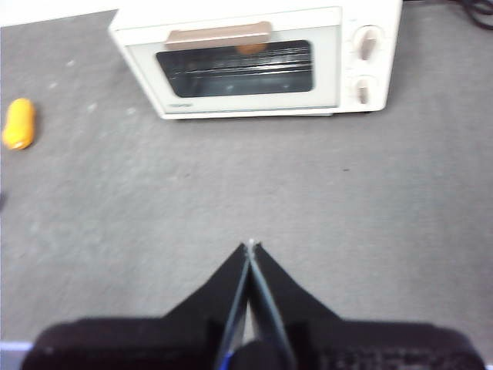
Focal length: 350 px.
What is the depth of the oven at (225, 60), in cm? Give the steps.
Physical span ≈ 36.7 cm
Opposite edges: (125, 60), (392, 60)
Span in the image = 392 - 125 = 267 px
Distance = focal length · physical span / span in the image = 350 · 36.7 / 267 = 48.1 cm
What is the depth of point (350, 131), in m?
0.548
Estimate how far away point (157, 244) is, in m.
0.504
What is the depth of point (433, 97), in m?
0.554
